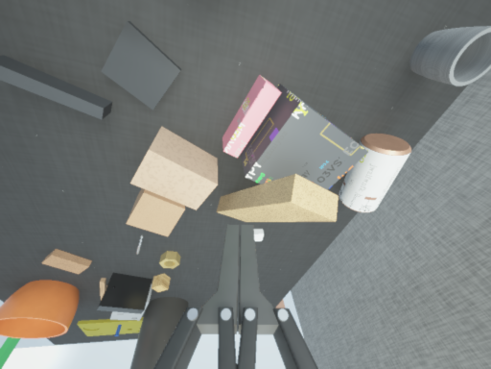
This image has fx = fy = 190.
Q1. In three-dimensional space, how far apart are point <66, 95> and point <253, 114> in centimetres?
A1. ~20.4 centimetres

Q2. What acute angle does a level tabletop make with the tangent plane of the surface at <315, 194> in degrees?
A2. ~53°

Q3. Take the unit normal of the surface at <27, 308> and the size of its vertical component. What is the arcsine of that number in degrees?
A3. ~2°

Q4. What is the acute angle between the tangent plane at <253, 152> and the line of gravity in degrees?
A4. ~0°

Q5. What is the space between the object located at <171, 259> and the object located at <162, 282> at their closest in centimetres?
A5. ~6.6 centimetres

